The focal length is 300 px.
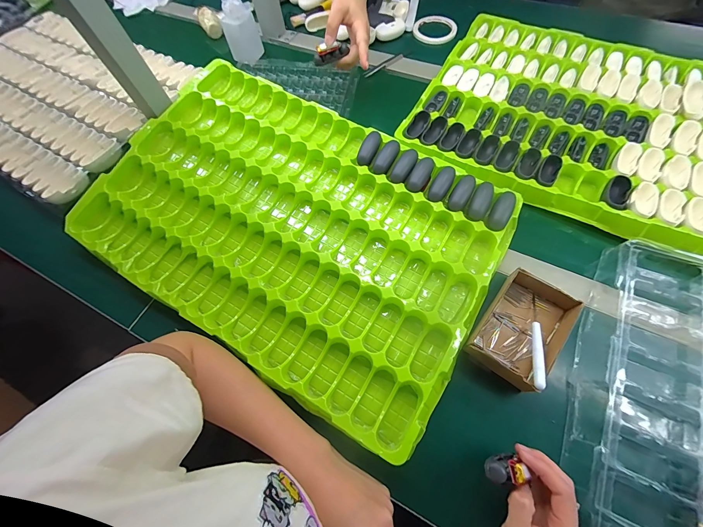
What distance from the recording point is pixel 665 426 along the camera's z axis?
323 millimetres

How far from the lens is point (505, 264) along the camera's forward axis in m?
0.411

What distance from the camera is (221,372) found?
1.056 ft

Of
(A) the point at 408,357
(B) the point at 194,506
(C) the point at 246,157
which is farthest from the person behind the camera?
(C) the point at 246,157

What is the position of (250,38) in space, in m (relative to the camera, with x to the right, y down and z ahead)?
(-0.209, -0.464, 0.612)

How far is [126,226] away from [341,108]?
0.414 meters

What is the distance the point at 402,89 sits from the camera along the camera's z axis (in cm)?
63.7

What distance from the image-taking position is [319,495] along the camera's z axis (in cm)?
28.1

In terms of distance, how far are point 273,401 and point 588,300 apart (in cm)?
40.8

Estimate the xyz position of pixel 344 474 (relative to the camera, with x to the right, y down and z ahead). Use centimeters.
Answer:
(-0.7, 21.1, 29.6)

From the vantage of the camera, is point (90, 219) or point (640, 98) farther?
point (640, 98)

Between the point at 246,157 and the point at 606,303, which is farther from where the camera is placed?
the point at 246,157

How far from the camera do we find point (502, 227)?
40.9 centimetres

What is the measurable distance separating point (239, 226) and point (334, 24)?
0.365 metres

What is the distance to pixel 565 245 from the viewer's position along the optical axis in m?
0.445

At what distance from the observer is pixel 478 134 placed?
492 mm

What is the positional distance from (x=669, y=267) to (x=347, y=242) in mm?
415

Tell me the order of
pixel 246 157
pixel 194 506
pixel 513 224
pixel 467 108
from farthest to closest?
1. pixel 467 108
2. pixel 246 157
3. pixel 513 224
4. pixel 194 506

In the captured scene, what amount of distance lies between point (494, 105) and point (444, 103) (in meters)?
0.085

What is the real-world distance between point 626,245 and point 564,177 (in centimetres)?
13.9

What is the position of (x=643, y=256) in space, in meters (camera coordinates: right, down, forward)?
(0.373, -0.009, 0.380)

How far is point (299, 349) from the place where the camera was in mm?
368

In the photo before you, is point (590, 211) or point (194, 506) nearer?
point (194, 506)
